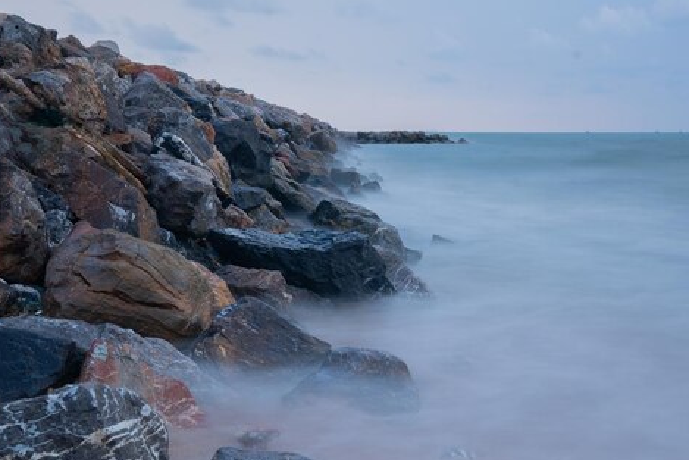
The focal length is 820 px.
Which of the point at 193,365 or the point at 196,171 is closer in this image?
the point at 193,365

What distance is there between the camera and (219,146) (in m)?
12.1

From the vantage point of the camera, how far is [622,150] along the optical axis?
51306mm

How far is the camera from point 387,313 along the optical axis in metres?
7.98

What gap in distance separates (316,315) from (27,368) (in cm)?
372

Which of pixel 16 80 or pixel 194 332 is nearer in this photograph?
pixel 194 332

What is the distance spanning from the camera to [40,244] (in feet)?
18.8

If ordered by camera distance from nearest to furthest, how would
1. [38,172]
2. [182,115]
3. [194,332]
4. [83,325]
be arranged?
[83,325]
[194,332]
[38,172]
[182,115]

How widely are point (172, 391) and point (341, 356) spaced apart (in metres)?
1.21

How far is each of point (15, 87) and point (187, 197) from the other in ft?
5.84

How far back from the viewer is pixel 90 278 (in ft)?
17.6

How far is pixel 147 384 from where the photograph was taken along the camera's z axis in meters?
4.52

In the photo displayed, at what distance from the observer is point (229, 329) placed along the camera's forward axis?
5.57 metres

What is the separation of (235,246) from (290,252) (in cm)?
51

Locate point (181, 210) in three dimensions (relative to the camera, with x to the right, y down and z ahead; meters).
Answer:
(-1.52, -0.18, 7.66)

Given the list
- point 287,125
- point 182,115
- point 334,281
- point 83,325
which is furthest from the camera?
point 287,125

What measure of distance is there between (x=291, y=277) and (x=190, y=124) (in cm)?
340

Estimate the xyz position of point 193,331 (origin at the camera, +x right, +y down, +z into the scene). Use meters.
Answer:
(-1.05, 0.70, 5.65)

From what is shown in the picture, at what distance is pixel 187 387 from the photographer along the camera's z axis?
4792 mm

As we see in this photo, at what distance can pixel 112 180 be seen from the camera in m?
6.90

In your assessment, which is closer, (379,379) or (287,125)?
(379,379)

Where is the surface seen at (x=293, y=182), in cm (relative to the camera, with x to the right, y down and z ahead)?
(-84, -77, 1347)

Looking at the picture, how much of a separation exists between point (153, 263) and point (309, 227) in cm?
599
